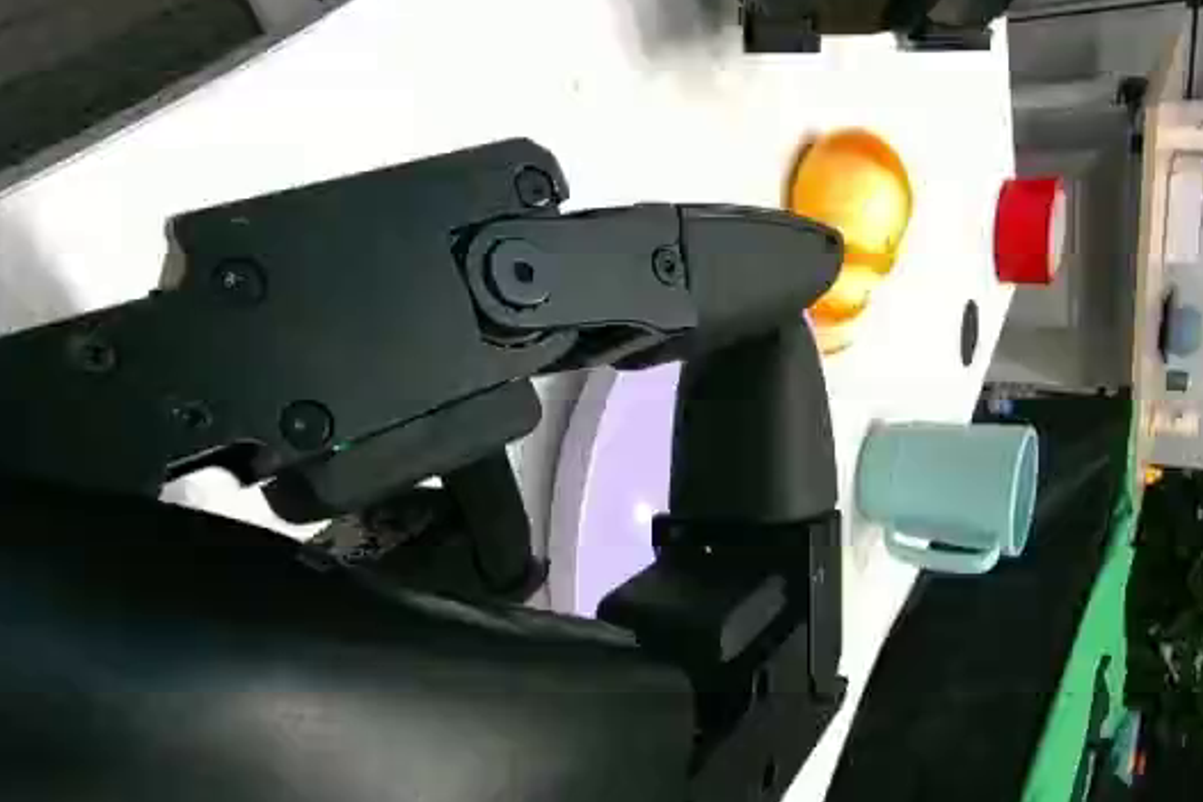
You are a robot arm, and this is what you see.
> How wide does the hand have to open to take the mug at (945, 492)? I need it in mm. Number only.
114
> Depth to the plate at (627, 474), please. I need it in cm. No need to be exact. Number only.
32
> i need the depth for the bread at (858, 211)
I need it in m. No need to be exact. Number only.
0.41
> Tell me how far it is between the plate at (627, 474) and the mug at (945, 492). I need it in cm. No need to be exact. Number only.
26
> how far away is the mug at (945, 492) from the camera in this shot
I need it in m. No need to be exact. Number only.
0.52
